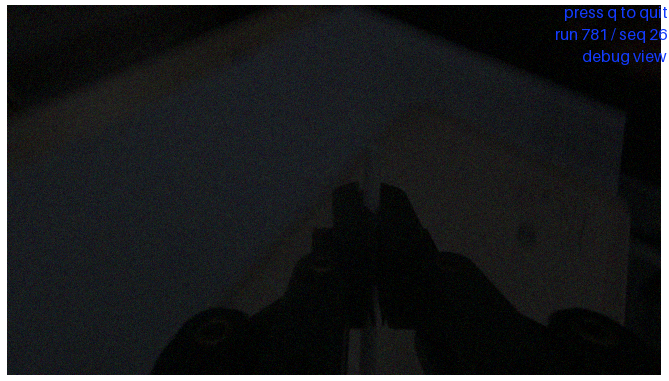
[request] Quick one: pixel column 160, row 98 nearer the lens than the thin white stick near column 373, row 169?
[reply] No.
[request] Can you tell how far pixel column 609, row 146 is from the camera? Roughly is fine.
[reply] 18 in.
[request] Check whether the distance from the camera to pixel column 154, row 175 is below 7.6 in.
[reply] No.
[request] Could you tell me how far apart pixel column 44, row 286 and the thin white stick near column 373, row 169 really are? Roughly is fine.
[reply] 11 in.
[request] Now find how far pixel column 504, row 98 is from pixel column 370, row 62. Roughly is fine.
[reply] 8 in.
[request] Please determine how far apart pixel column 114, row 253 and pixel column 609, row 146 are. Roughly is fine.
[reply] 23 in.
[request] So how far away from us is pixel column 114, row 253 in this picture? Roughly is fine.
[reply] 10 in.
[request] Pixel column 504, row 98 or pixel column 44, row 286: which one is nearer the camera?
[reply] Pixel column 44, row 286.
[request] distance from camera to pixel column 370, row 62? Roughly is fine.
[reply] 20 in.
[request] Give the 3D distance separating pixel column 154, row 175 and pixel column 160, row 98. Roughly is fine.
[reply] 5 in.
